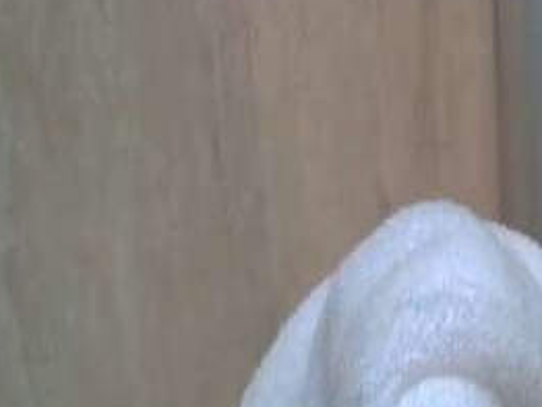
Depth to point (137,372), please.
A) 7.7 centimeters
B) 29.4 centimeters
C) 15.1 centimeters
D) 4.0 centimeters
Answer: B)
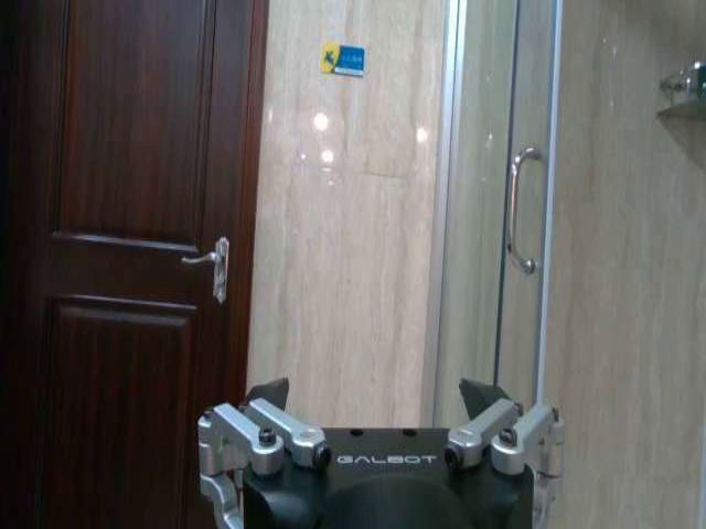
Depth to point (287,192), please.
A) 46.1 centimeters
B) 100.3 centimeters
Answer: B)
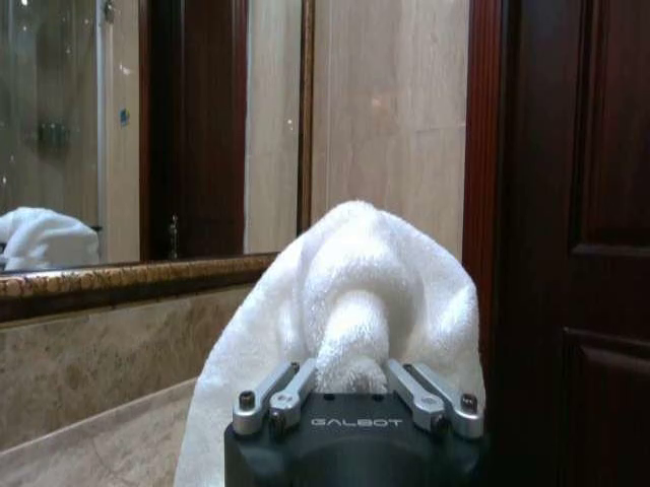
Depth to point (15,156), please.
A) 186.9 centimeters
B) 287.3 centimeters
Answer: A)
